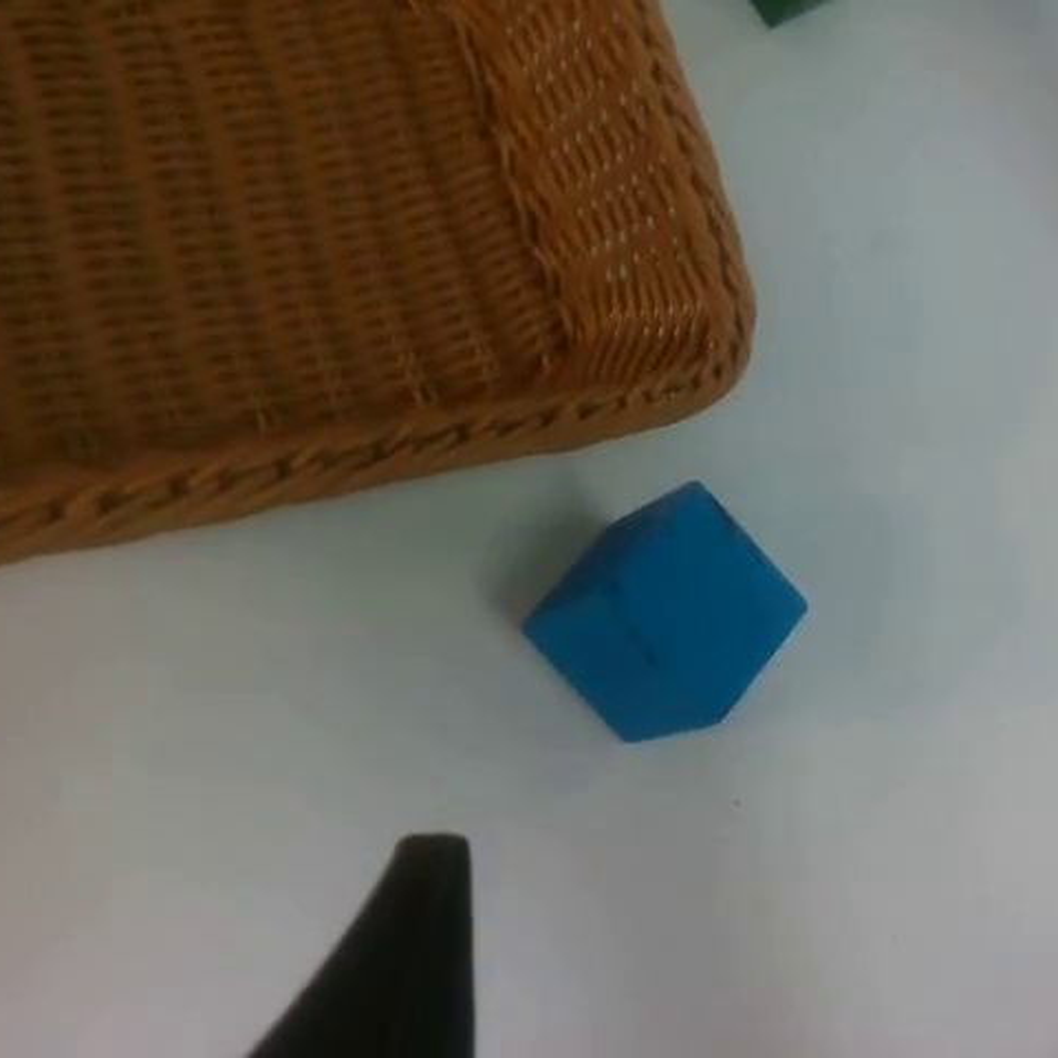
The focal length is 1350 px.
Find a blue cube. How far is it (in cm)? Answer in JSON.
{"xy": [668, 613], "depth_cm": 35.7}
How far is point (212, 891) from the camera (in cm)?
33.7
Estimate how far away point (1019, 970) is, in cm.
44.0
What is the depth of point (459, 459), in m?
0.328
